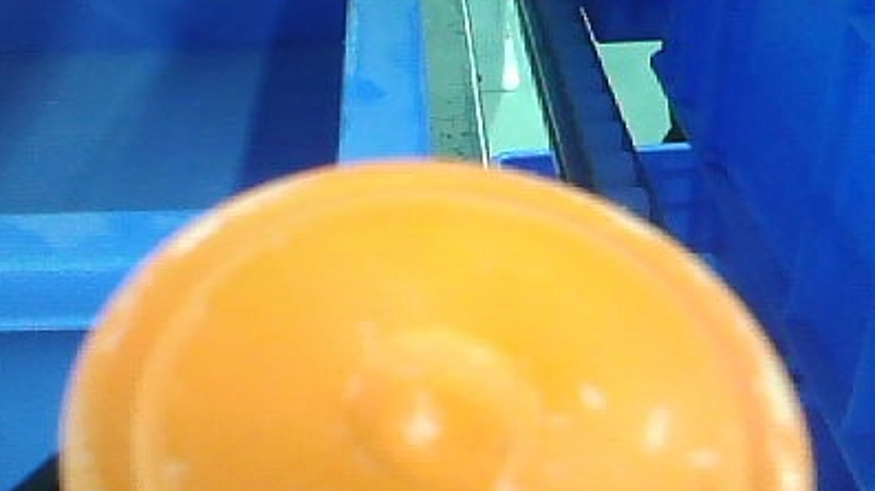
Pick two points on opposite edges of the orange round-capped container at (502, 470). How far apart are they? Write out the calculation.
Real span ≈ 5.2 cm
Edge pixels: (60, 470), (812, 470)
Apparent span = 812 − 60 = 752 px
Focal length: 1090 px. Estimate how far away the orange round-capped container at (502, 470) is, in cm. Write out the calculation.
Distance = focal length × real span ÷ apparent span = 1090 × 5.2 ÷ 752 = 7.5 cm
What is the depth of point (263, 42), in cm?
63.9
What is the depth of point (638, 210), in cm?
49.8
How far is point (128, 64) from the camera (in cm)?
63.0
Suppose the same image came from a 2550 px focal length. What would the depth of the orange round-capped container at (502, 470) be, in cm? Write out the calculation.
Distance = focal length × real span ÷ apparent span = 2550 × 5.2 ÷ 752 = 17.6 cm
